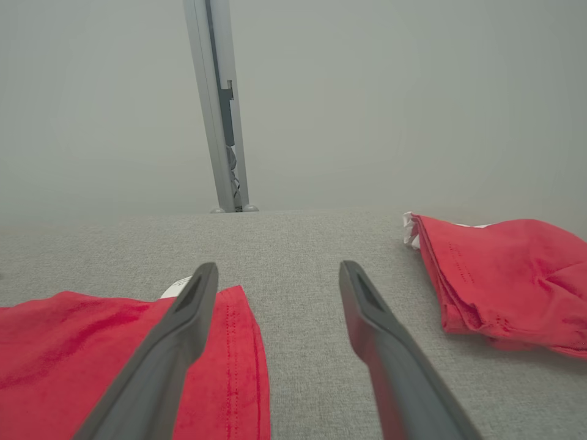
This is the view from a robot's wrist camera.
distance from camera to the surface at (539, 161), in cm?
about 67.3 centimetres
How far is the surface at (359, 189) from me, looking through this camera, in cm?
about 69.3 centimetres
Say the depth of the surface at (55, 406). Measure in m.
about 0.152 metres
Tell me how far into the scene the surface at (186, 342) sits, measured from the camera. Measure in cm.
about 7.4 centimetres
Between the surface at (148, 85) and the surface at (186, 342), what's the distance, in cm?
about 62.9 centimetres
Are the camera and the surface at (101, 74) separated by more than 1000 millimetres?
no
